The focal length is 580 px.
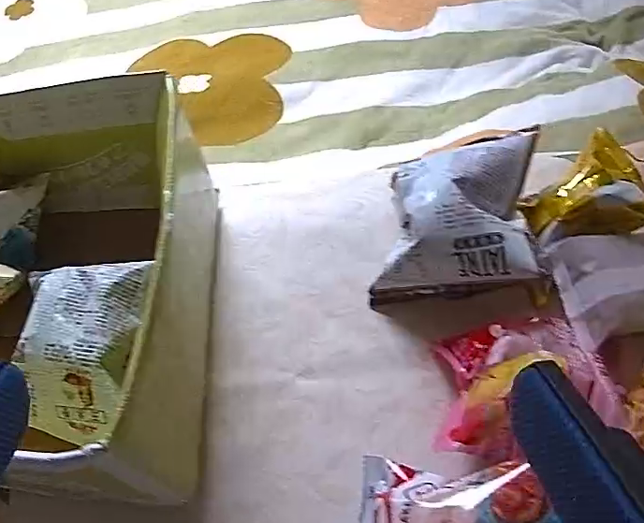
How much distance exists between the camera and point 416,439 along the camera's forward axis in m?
0.312

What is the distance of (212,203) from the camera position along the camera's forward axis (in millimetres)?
380

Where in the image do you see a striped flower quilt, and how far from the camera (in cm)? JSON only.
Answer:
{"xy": [358, 15], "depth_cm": 78.7}

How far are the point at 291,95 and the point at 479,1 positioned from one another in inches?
13.40

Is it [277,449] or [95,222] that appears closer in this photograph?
[277,449]

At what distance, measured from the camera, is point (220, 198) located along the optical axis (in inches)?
16.22

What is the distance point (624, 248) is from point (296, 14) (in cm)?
64.5

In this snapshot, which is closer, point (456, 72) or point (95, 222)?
point (95, 222)

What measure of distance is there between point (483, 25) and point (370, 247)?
0.538 m

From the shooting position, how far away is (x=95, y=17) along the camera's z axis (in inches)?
33.65

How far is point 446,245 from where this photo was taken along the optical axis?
310 mm

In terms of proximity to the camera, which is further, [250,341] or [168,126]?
[250,341]

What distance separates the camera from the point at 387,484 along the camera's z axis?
27.8 cm

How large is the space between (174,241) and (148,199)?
12.7cm

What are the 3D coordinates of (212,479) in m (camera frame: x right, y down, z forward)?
(-0.060, 0.126, 0.308)

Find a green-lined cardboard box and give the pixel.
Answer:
[190,249]

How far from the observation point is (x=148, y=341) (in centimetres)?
23.5

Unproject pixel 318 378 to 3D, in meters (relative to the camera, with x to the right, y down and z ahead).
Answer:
(-0.001, 0.069, 0.335)

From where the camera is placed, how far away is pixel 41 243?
39.2 centimetres
